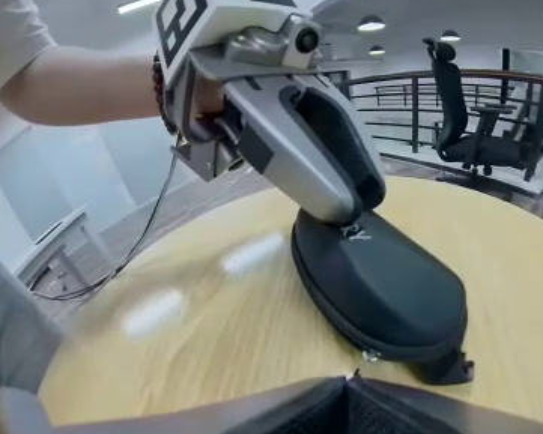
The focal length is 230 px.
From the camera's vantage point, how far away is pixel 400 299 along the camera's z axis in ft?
0.30

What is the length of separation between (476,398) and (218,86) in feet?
0.72

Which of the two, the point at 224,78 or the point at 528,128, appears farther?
the point at 528,128

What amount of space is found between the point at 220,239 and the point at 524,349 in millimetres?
320

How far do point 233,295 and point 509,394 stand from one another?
0.705ft

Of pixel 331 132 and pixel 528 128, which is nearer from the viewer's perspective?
pixel 331 132

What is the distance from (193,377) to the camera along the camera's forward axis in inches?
5.51

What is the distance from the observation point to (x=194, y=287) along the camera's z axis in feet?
0.76

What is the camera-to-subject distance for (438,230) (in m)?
0.18

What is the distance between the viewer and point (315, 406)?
68 millimetres

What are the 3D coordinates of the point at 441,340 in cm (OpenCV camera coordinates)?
(7.6, 5.6, 7.5)

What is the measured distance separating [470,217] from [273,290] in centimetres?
21.3

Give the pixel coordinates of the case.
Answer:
(382, 283)

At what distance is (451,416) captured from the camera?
0.127ft

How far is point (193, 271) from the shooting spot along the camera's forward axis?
25.8 centimetres

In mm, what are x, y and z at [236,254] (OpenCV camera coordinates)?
(-39, 40, 257)

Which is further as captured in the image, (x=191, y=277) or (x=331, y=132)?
(x=191, y=277)

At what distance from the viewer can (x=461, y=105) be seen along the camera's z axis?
3.977 feet
